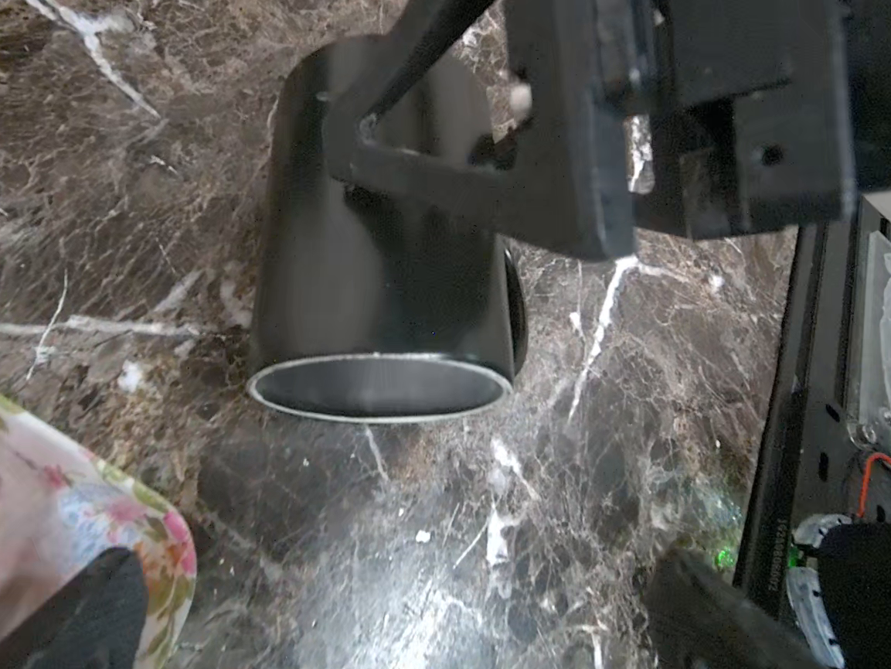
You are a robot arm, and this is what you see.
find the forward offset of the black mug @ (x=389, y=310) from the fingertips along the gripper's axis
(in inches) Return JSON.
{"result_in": 2.0}

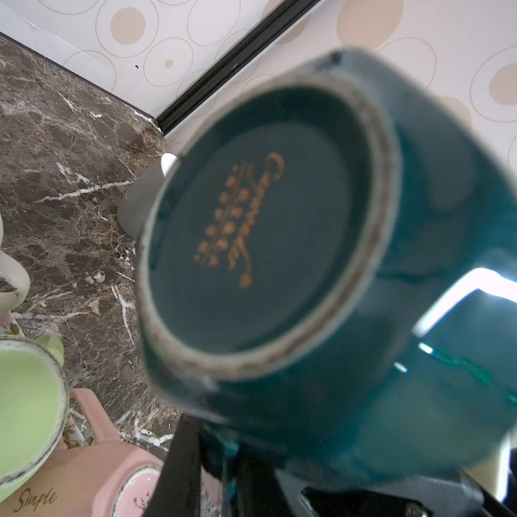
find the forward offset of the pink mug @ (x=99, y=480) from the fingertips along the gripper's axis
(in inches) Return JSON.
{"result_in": 0.8}

